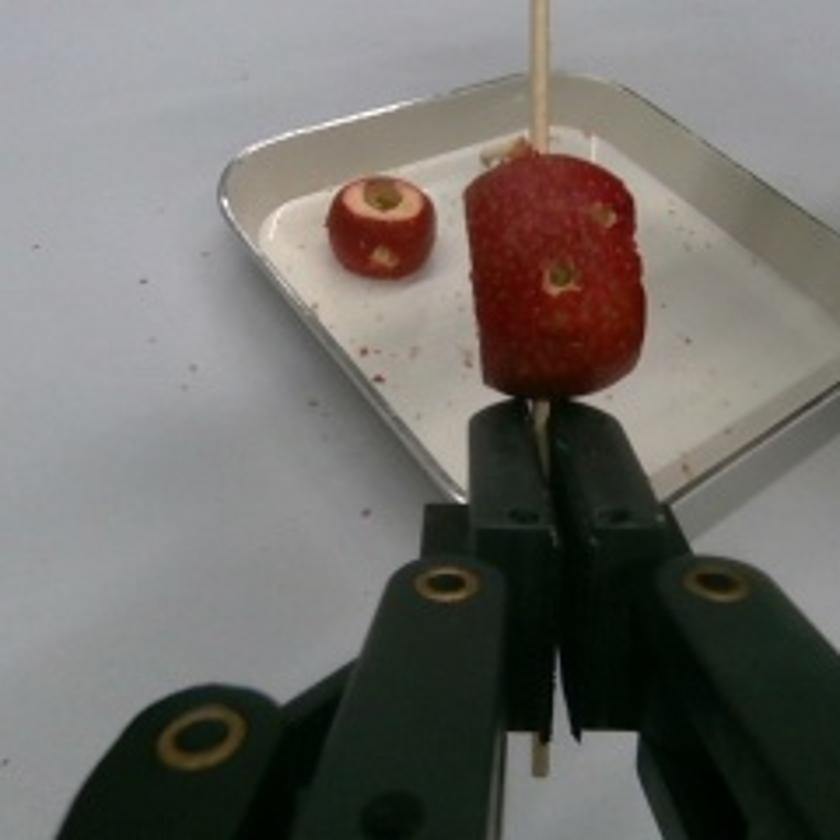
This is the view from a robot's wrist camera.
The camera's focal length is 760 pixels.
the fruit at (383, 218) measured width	29 mm.
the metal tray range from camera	224 mm.
